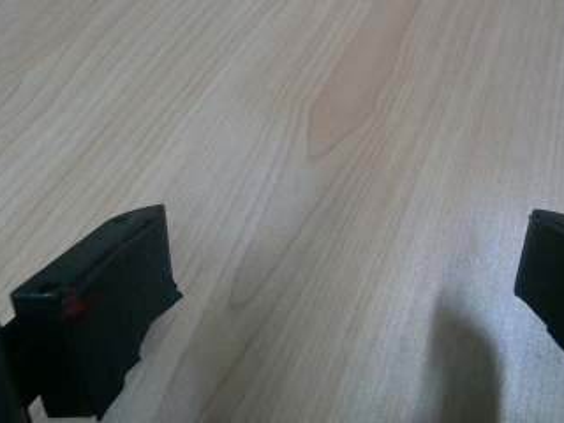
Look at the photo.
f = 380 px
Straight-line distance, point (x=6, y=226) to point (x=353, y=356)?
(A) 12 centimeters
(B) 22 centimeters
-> A
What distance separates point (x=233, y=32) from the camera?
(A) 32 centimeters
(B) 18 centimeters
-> B
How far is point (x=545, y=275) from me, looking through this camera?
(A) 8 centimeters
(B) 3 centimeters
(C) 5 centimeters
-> A
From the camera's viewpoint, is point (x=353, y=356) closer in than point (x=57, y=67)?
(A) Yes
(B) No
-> A
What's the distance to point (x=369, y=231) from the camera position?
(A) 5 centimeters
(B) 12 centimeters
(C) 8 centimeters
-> B
